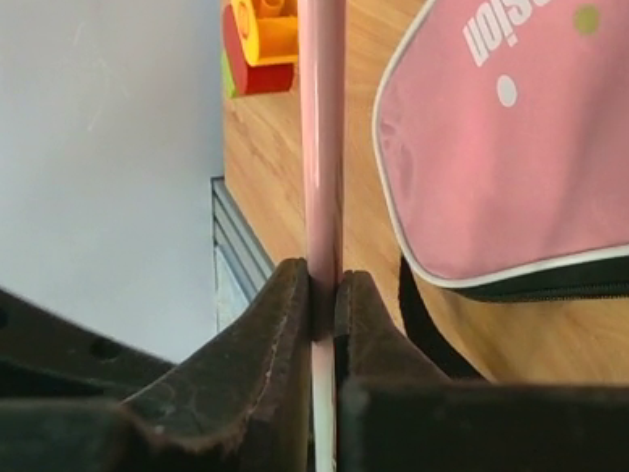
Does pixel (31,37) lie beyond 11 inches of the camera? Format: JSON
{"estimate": true}
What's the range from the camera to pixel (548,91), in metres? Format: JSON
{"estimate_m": 0.198}
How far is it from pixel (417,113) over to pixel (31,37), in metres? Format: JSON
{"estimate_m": 0.426}
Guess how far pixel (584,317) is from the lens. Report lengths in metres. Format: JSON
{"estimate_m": 0.227}
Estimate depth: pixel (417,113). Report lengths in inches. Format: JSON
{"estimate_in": 10.8}
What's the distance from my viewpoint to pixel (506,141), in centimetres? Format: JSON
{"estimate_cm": 22.3}
